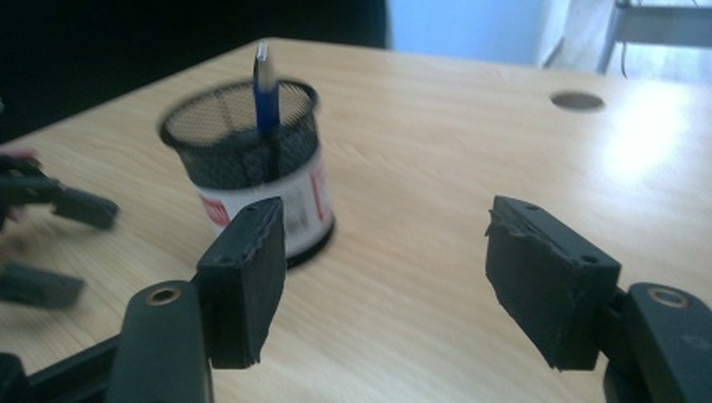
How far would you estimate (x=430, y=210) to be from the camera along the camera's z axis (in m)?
0.271

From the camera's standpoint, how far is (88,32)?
3.356 ft

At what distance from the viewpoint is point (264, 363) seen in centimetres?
19.1

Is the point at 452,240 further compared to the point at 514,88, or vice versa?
the point at 514,88

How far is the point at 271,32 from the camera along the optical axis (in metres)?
1.518

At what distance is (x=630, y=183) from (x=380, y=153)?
19.8cm

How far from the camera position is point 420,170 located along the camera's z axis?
0.311m

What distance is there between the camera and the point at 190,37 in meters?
1.263

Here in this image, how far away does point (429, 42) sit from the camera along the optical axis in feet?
6.148

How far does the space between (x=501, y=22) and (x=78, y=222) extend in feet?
5.950

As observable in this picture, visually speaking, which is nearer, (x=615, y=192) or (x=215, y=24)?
(x=615, y=192)

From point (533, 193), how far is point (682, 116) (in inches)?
7.87

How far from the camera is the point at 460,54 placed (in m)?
1.818

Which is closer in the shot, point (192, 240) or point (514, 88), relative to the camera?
point (192, 240)

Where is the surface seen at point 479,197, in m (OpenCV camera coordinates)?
(0.094, -0.003, 0.277)

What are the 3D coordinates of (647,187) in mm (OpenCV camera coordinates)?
(216, -10, 268)

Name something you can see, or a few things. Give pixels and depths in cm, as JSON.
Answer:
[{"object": "blue pen", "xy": [264, 88], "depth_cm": 19.6}]

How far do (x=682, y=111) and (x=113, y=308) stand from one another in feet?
1.660
